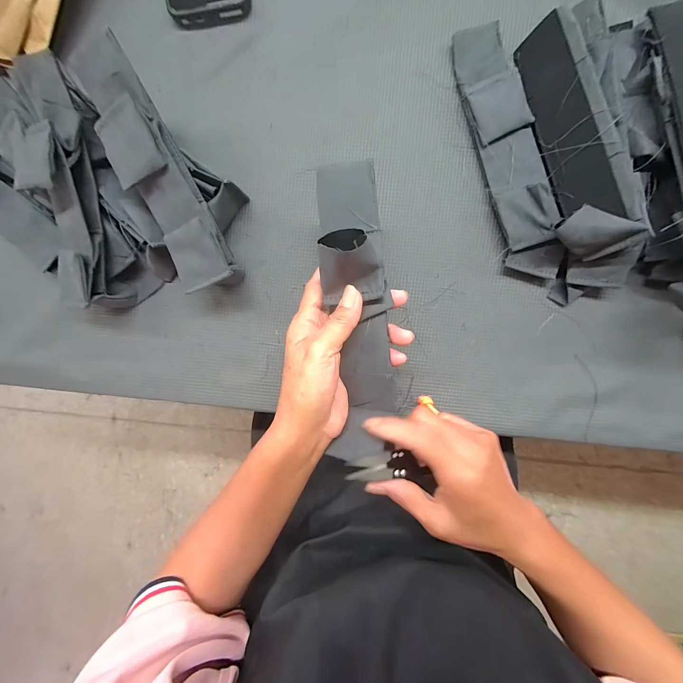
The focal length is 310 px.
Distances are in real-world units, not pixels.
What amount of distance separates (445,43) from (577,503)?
4.672 ft

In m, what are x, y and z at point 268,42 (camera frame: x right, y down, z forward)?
(-0.070, -0.286, 0.300)

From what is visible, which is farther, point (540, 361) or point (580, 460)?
point (580, 460)

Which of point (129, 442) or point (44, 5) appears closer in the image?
point (44, 5)

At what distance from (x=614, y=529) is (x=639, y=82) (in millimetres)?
1455

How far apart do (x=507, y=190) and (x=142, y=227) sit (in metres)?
0.324

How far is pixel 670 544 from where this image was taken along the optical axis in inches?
43.89

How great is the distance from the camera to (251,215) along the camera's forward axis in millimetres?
310

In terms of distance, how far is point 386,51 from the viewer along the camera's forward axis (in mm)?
294

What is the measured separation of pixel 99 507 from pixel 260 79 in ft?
5.686

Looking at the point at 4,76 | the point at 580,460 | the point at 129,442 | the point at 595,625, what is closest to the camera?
the point at 595,625

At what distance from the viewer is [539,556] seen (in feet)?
0.720

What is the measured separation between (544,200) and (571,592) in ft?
0.991

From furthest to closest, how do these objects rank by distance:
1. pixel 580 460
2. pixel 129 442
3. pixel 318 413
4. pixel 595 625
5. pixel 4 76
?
pixel 129 442 → pixel 580 460 → pixel 4 76 → pixel 595 625 → pixel 318 413

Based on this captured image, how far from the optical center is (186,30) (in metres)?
0.301

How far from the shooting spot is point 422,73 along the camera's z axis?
0.959 feet

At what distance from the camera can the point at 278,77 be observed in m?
0.303

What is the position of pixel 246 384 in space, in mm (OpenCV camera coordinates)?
(-98, 44, 324)

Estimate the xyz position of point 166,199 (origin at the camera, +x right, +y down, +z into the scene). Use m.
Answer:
(-0.148, -0.119, 0.264)

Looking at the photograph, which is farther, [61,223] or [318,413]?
[61,223]

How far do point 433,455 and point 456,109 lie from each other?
0.307 meters

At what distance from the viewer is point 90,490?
52.28 inches

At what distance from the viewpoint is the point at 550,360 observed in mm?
307
